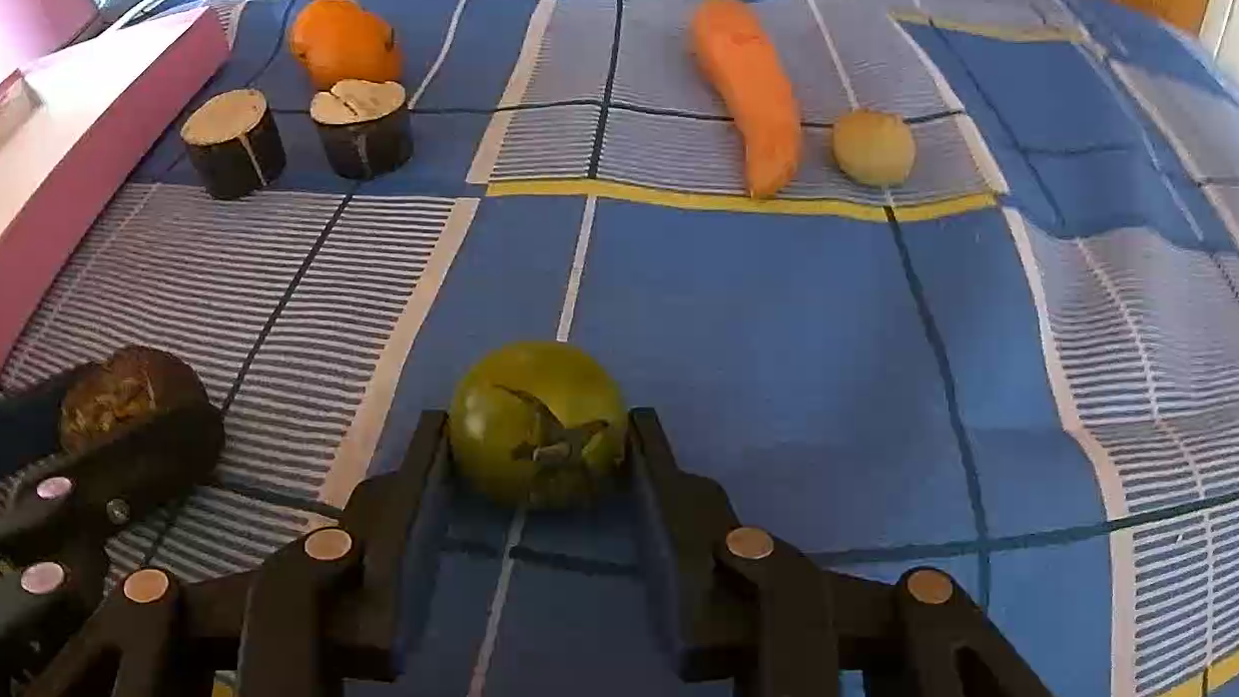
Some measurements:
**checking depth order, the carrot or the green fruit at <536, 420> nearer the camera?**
green fruit

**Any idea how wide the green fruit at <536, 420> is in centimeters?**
3.2

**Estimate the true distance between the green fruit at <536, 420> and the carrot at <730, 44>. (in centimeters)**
16.1

